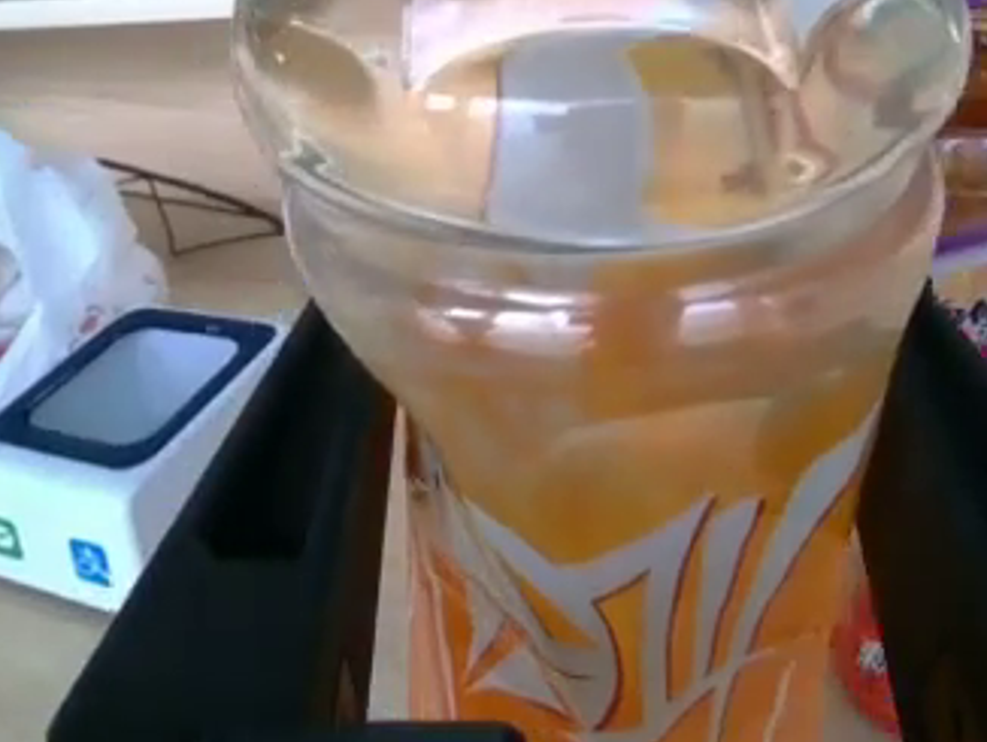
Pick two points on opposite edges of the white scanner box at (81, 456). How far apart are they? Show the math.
Real size ≈ 12.4 cm
Endpoints: (5, 577), (173, 311)
Apparent size = sqrt((173 - 5)^2 + (577 - 311)^2) = 315 px
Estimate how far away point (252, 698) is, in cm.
6.9
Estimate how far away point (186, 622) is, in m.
0.075
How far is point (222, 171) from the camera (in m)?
0.785
